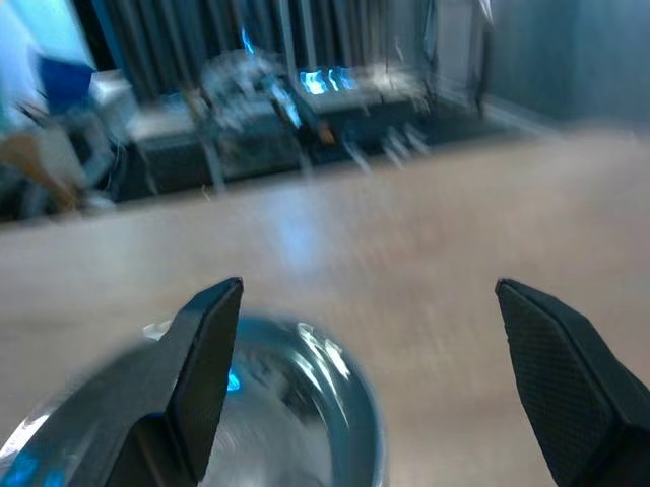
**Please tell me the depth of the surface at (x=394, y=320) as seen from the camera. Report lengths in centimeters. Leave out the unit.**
32.4

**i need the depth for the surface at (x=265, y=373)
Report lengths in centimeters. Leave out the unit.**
21.5

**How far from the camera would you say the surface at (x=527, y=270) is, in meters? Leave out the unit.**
0.364

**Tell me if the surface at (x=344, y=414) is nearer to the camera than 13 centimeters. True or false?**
False.

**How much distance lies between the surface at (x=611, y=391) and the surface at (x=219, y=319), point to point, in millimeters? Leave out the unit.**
73

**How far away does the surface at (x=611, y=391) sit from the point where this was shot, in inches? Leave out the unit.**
2.6

